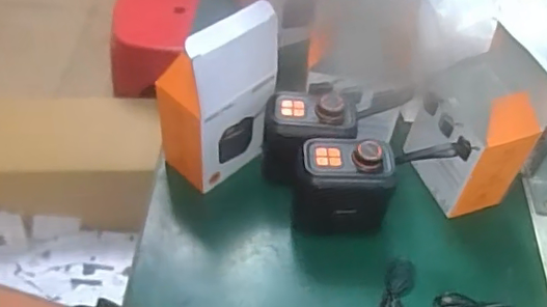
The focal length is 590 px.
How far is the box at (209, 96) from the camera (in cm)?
56.0
